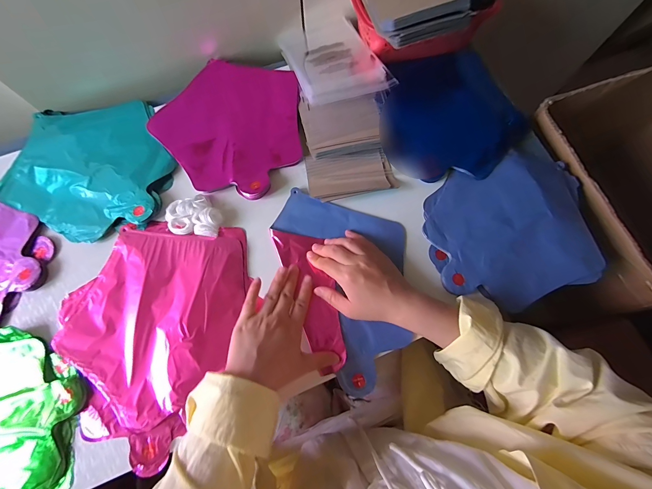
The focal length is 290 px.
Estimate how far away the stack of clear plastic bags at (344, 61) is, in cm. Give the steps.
Edge pixels: (278, 39), (396, 83)
Real size ~ 21.4 cm
Apparent size = sqrt((396 - 278)**2 + (83 - 39)**2) = 126 px
Distance from the camera = focal length * real size / apparent size = 290 * 21.4 / 126 = 49.3 cm
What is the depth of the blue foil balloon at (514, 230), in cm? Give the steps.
Edge pixels: (430, 259), (579, 205)
Real size ~ 22.5 cm
Apparent size = sqrt((579 - 430)**2 + (259 - 205)**2) = 158 px
Distance from the camera = focal length * real size / apparent size = 290 * 22.5 / 158 = 41.3 cm
